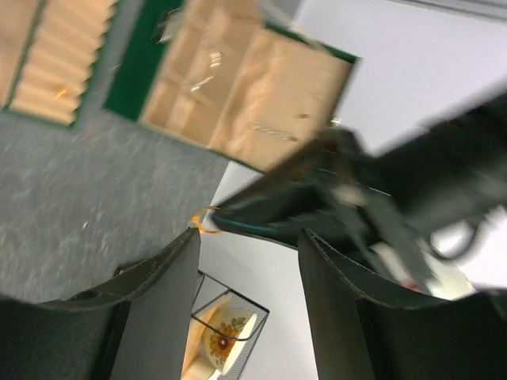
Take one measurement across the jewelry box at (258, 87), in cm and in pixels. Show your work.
Real size ~ 31.2 cm
Endpoints: (132, 36), (331, 117)
Apparent size = sqrt((331 - 132)**2 + (117 - 36)**2) = 215 px
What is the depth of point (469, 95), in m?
0.632
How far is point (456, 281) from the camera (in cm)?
19.5
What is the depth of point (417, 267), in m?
0.154
